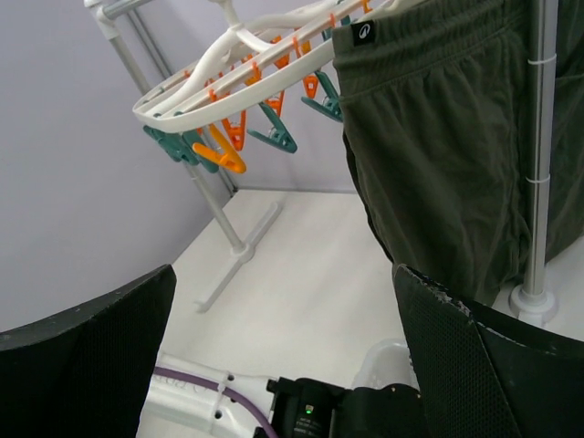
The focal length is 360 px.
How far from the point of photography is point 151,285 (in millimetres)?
124

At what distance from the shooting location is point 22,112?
0.751 metres

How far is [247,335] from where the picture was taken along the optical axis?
2.357 ft

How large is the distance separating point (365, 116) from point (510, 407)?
23.6 cm

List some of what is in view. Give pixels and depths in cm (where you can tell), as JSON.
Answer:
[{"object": "garment", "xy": [438, 147], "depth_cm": 32.8}, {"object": "hanger", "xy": [174, 99]}]

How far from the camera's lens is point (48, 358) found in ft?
0.234

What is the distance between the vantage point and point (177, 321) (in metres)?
0.821

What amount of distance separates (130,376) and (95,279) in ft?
3.040

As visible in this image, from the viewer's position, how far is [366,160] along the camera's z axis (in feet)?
0.969

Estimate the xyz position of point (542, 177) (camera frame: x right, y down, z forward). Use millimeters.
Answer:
(280, -50, 395)

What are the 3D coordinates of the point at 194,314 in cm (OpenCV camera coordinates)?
(-22.3, 21.2, 82.0)

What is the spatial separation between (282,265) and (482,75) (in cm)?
60.4

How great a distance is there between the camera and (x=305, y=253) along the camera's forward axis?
0.842m

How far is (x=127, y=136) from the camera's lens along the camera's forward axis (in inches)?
36.91

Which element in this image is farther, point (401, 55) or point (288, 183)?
point (288, 183)

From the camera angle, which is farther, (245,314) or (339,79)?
(245,314)

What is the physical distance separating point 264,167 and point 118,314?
1.030 m

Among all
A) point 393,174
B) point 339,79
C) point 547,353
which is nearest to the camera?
point 547,353
